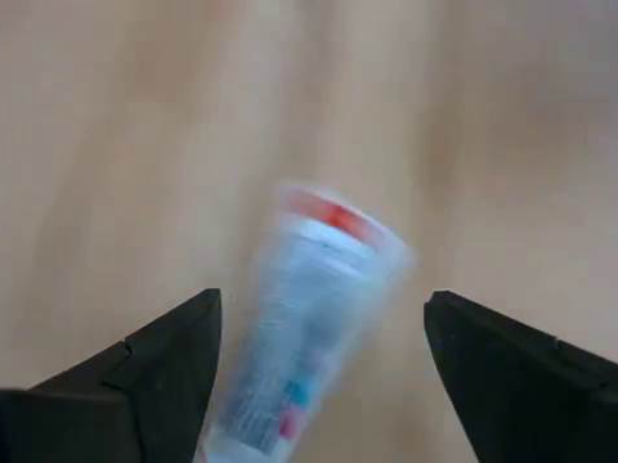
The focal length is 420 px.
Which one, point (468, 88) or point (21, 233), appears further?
point (468, 88)

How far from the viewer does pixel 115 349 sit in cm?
7.0

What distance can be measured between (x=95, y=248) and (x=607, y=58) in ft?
0.678

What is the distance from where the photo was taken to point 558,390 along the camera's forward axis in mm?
65

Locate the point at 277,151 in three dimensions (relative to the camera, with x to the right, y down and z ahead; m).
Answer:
(-0.010, -0.026, 0.135)

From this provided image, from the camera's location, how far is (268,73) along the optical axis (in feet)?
0.475

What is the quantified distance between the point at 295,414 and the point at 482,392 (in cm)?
4.8

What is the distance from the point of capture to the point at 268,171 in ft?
0.434

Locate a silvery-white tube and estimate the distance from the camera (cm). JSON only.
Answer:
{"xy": [303, 327], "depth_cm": 11.5}

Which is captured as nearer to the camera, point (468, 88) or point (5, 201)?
point (5, 201)

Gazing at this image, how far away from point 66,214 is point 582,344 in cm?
15.8

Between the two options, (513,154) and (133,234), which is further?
(513,154)

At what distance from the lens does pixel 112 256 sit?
0.114 metres

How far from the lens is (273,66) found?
0.481 ft

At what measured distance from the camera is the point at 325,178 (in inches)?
5.34

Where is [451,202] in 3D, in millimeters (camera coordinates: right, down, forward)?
(46, -9, 142)

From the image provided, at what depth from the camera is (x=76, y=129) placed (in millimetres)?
124

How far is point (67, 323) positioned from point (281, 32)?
0.389 feet
